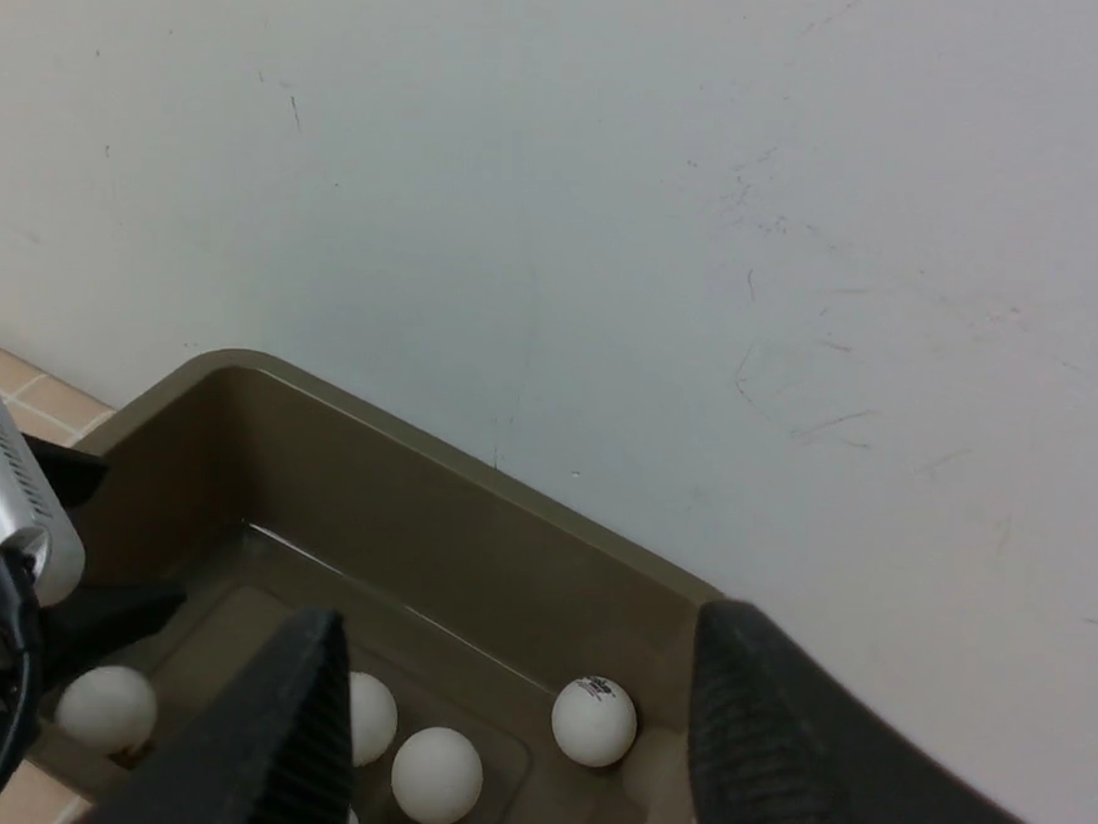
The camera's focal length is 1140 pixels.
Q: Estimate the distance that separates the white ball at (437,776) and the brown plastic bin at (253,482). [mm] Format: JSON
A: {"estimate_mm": 192}
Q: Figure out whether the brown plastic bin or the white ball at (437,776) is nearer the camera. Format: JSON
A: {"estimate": "white ball"}
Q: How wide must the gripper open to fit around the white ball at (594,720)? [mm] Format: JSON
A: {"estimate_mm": 39}
